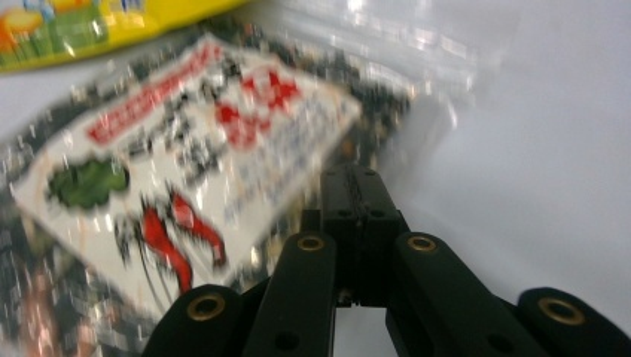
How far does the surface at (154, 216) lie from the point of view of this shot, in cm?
15.0
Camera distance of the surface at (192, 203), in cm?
15.2
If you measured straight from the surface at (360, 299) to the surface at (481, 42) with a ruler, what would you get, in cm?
17.5
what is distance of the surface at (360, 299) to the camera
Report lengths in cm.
8.1
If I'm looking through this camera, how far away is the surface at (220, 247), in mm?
142
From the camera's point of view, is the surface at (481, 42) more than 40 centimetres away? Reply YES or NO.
NO.
